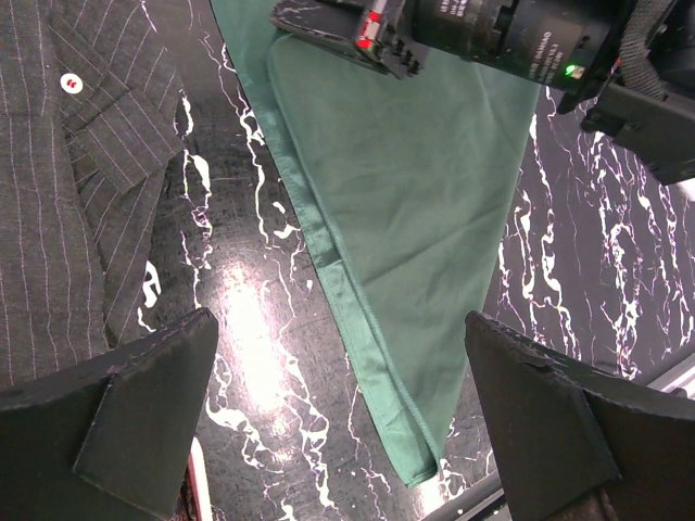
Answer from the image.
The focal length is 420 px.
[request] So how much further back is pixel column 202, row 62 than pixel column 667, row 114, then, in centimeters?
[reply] by 12.0cm
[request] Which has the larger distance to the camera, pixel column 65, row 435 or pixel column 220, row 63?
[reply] My answer is pixel column 220, row 63.
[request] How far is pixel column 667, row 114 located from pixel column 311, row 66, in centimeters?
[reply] Somewhere around 25.8cm.
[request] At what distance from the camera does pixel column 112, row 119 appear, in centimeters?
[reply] Depth: 26.4cm.
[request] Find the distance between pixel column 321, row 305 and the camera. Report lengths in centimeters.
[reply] Maybe 36.0cm.
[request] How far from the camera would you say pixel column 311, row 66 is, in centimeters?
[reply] 35.2cm or so.
